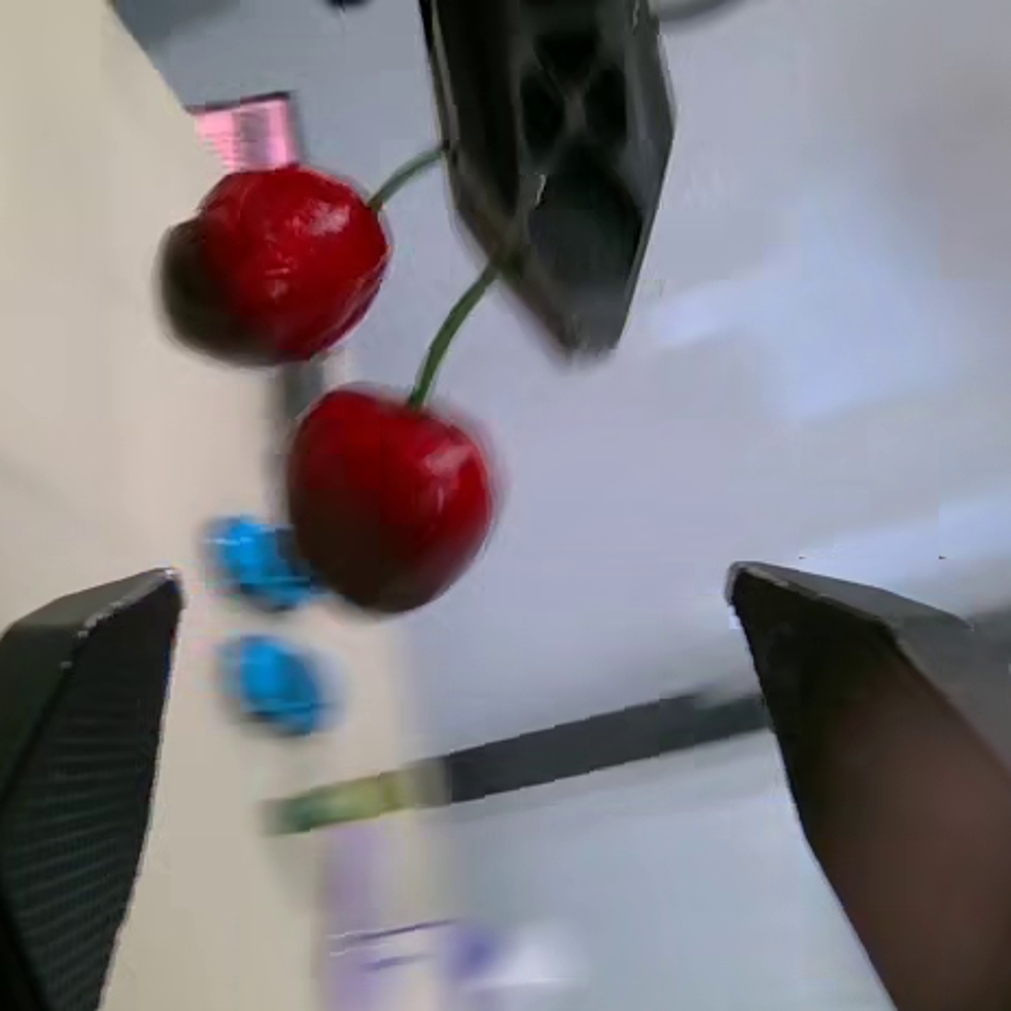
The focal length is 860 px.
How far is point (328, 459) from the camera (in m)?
0.11
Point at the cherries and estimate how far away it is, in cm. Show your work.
Pixel: (385, 496)
Endpoints: (287, 468), (486, 541)
Span in the image = sqrt((486 - 287)^2 + (541 - 468)^2) = 212 px
True span ≈ 2.7 cm
Depth = focal length * true span / span in the image = 860 * 2.7 / 212 = 11.0 cm
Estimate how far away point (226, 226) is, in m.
0.10
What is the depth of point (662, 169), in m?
0.10
